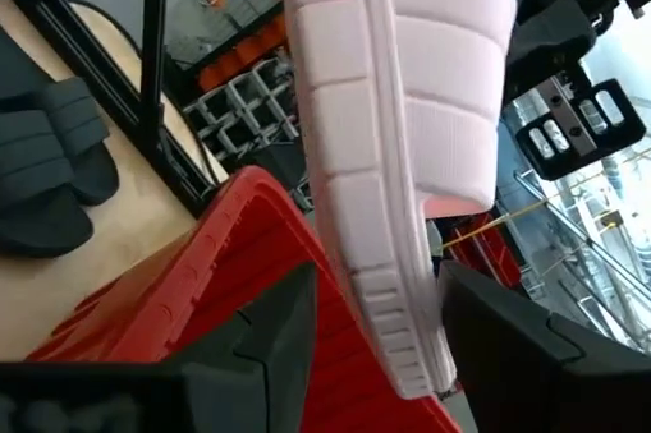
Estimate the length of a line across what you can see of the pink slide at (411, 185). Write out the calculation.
Physical size ≈ 5.1 cm
Opposite edges: (311, 185), (494, 185)
Size in pixels = 494 − 311 = 183 px
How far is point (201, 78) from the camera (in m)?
2.582
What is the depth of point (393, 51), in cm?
9.9
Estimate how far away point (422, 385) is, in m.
0.119
